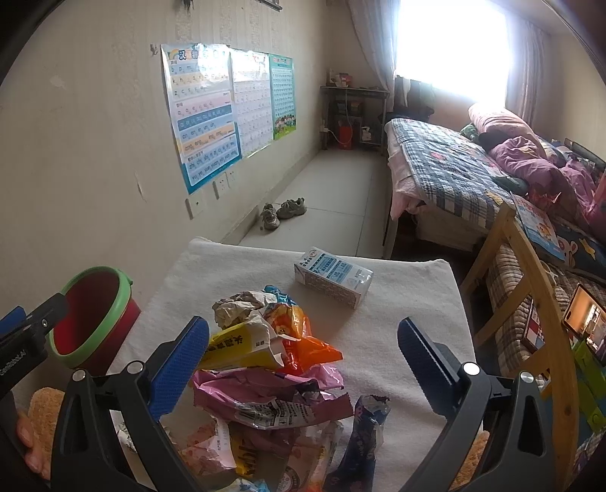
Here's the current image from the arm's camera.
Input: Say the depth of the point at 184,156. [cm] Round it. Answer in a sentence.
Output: Looking through the camera, the point at 184,156 is about 69 centimeters away.
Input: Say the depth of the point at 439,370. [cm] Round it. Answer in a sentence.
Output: Looking through the camera, the point at 439,370 is about 6 centimeters away.
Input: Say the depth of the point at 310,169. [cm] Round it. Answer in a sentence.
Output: Looking through the camera, the point at 310,169 is about 187 centimeters away.
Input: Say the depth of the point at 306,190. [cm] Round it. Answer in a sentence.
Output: Looking through the camera, the point at 306,190 is about 158 centimeters away.
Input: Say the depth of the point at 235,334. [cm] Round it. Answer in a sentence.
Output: Looking through the camera, the point at 235,334 is about 21 centimeters away.
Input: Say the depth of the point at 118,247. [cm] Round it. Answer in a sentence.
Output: Looking through the camera, the point at 118,247 is about 52 centimeters away.
